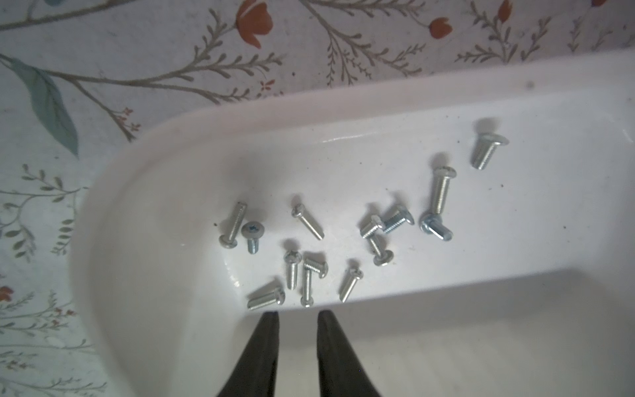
Give me the depth of the spot at pixel (334, 359). No need to be exact. Reply in plain English.
Estimated at 67 mm.

What depth would a depth sensor at the camera report for the spot at pixel (252, 95)? No need to be exact. Reply in plain English.
Estimated at 104 mm.

Is the screws @ (308, 222) nearer than 70 mm to the camera or not?
no

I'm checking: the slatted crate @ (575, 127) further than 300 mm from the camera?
I can't see the slatted crate here.

